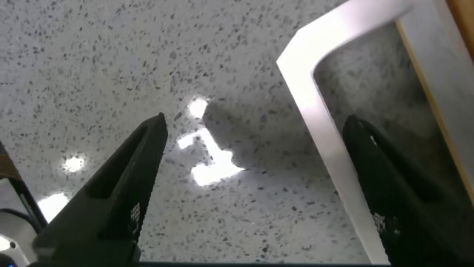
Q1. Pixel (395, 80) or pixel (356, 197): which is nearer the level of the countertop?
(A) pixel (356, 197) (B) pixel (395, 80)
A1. B

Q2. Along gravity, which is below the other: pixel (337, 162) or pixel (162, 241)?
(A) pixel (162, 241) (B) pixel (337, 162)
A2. A

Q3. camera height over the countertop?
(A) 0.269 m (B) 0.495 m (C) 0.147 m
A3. C

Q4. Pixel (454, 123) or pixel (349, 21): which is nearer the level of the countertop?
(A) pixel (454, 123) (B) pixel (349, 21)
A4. A

